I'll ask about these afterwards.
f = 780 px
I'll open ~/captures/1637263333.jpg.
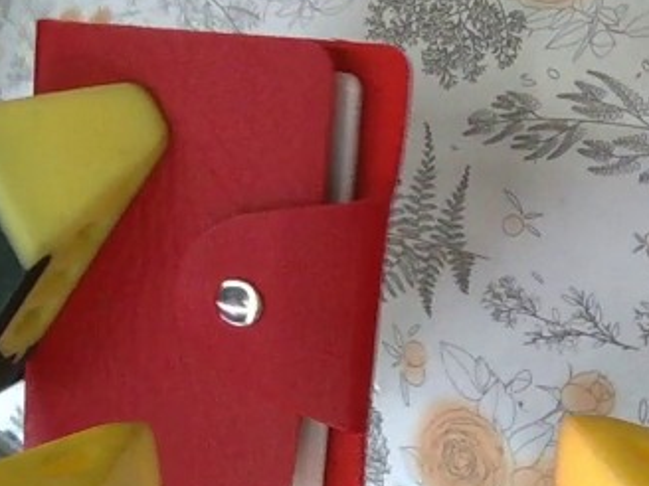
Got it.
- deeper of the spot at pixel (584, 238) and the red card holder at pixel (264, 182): the spot at pixel (584, 238)
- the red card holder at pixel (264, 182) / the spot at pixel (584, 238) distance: 15.4 centimeters
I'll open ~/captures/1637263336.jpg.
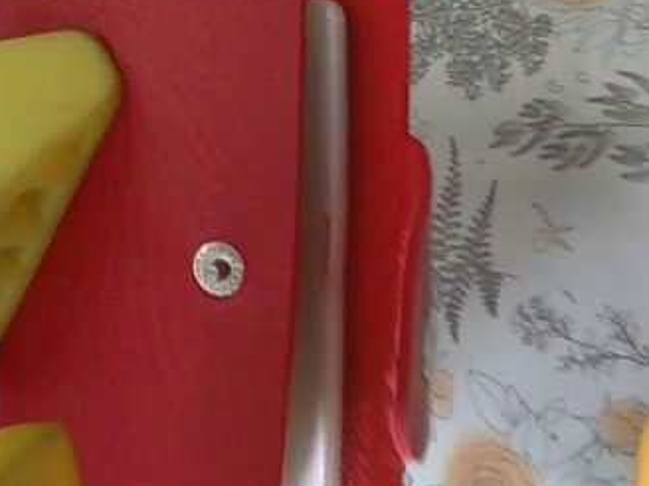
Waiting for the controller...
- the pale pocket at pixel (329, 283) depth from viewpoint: 13.2 centimeters
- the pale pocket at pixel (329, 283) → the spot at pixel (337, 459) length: 3.1 centimeters
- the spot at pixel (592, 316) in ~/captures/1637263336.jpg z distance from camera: 24.9 centimeters
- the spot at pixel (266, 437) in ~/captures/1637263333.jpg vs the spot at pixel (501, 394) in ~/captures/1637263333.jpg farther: the spot at pixel (501, 394) in ~/captures/1637263333.jpg
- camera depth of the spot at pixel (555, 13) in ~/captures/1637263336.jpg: 27.1 centimeters
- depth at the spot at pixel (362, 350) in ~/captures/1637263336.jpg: 13.5 centimeters
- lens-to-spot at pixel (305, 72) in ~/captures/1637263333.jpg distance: 14.8 centimeters
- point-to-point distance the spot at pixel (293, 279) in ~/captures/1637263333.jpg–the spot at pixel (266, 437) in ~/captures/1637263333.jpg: 3.3 centimeters
